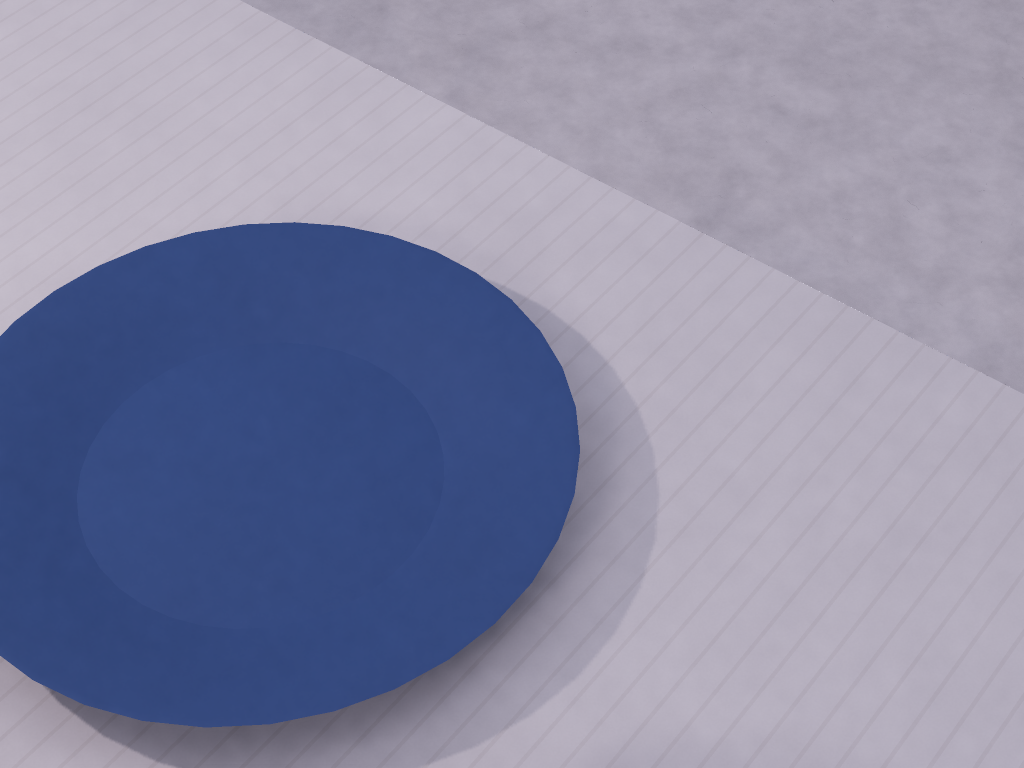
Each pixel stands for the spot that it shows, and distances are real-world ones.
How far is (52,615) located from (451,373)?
18.9cm

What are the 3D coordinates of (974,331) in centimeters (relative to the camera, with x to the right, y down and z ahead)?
(54.5, -6.2, 202.7)

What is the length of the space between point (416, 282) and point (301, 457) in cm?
9.7

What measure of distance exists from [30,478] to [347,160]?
0.758 ft

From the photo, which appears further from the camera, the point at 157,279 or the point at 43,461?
the point at 157,279

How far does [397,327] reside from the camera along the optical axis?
735mm

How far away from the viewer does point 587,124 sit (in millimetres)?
2288

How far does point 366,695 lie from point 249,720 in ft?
0.13

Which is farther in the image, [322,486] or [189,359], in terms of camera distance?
[189,359]

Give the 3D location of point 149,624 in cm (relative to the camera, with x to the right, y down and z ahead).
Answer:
(-13.5, 8.9, 64.0)

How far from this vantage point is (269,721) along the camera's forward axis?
0.59m

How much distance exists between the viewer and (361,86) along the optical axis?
861 millimetres

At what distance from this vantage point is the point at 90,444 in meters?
0.70

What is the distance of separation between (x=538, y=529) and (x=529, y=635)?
0.130 feet

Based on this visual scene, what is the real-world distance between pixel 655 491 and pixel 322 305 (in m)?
0.17

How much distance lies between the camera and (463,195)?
806 mm

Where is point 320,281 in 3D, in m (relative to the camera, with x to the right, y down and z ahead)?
(-0.083, -0.045, 0.749)

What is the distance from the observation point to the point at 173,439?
70.3 centimetres

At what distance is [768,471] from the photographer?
693 mm

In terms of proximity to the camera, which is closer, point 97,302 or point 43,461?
point 43,461

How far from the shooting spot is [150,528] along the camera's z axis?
672 millimetres
